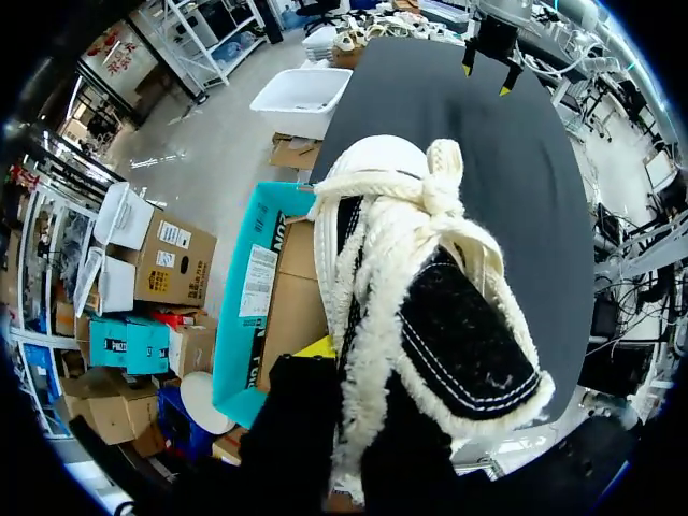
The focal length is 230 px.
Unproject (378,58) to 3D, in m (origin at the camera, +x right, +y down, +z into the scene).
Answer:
(0.106, -0.632, 0.530)

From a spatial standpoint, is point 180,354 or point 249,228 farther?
point 180,354

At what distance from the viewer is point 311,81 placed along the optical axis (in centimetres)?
84.9

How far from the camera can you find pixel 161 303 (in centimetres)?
109.4

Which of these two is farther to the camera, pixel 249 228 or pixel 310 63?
pixel 310 63

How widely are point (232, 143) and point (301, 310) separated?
184.0 cm

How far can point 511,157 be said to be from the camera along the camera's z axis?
0.38 meters

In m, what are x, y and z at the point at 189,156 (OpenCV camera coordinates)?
(-1.571, -0.973, 1.734)

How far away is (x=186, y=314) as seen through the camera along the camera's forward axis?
1126 mm

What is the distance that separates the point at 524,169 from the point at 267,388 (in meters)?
0.70

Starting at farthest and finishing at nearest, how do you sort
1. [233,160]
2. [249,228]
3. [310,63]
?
[233,160]
[310,63]
[249,228]

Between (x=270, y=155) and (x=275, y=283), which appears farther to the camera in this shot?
(x=270, y=155)

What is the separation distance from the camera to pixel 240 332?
299 millimetres

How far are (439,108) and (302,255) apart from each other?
0.47m

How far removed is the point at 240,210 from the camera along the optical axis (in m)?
1.42

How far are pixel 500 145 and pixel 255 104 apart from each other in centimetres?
97.0

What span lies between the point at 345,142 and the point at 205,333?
1285 mm

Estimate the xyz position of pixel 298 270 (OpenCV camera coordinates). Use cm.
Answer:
(-8.7, 3.1, 40.8)

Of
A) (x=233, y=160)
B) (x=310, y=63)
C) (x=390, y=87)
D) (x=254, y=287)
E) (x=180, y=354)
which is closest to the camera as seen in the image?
(x=254, y=287)

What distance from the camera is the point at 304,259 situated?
0.41 metres

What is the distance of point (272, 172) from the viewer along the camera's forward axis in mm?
1443

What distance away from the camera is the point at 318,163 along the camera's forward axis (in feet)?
1.50

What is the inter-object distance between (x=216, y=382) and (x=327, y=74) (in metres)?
1.14
